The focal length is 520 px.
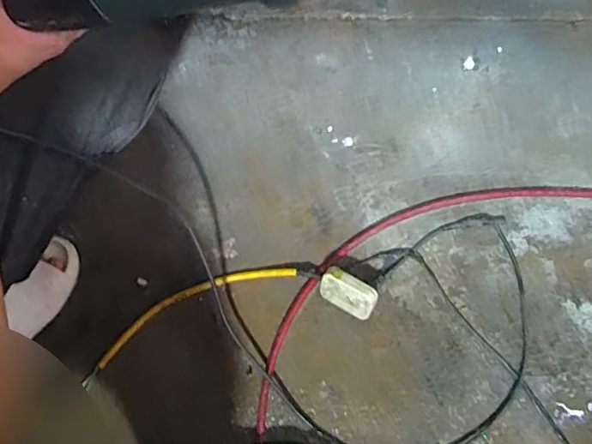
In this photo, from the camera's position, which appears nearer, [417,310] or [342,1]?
[417,310]

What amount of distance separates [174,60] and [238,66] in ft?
0.358

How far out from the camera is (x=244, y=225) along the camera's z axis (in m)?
0.809

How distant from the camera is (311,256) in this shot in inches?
30.75

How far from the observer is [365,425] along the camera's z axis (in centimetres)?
72.8

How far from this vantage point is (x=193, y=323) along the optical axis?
76.9 cm

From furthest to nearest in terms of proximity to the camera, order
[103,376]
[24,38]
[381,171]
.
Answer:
[381,171]
[103,376]
[24,38]

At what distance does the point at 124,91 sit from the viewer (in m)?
0.577

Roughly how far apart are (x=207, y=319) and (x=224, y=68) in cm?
42.0

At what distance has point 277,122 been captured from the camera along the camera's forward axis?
85.1 centimetres

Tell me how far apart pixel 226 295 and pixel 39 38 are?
0.509m

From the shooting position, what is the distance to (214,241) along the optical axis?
801 millimetres

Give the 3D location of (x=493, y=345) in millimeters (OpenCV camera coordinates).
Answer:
(288, 181, 754)

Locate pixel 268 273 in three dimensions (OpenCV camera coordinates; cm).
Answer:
(-4.1, 7.7, 77.9)

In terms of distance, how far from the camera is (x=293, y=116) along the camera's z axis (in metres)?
0.853

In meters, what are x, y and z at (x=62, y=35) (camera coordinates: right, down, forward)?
(-0.152, -0.121, 0.336)

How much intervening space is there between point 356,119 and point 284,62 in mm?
161

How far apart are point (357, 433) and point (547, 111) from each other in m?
0.579

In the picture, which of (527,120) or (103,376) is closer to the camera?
(103,376)

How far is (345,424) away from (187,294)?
0.971 ft

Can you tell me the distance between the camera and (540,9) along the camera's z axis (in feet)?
2.876

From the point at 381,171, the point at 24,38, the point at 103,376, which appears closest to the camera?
the point at 24,38

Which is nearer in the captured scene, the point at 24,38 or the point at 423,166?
the point at 24,38
